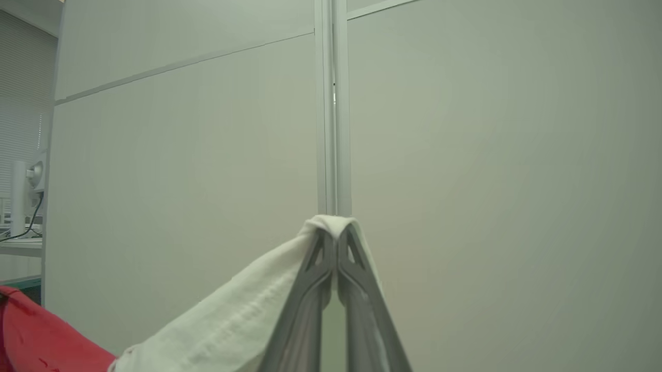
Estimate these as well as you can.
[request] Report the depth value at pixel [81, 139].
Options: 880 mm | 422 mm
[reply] 880 mm
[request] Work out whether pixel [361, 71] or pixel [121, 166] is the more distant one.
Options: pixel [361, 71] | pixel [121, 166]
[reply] pixel [121, 166]
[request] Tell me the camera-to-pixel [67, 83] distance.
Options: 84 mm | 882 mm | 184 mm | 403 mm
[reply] 882 mm
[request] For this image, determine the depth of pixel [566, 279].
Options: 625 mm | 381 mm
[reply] 381 mm
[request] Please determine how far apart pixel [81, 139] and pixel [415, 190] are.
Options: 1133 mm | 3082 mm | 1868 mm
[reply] 1133 mm
